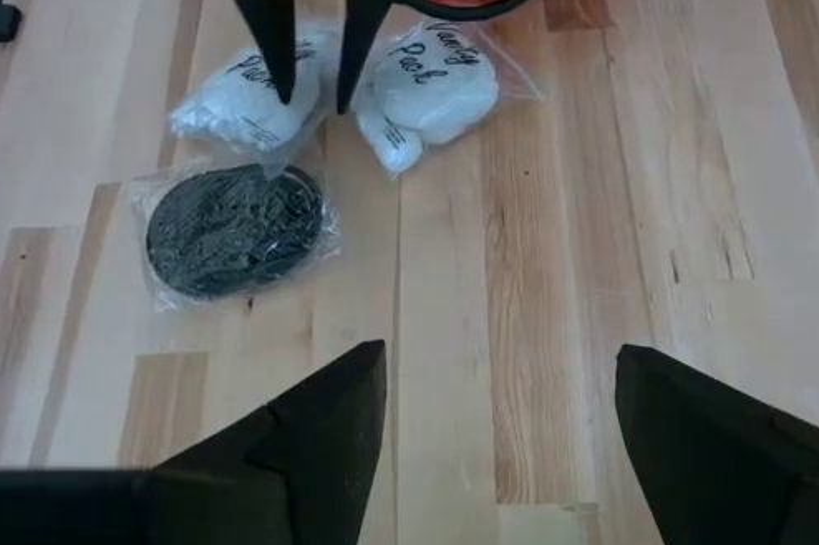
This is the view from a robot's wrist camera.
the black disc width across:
3.7 inches
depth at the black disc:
11.0 inches
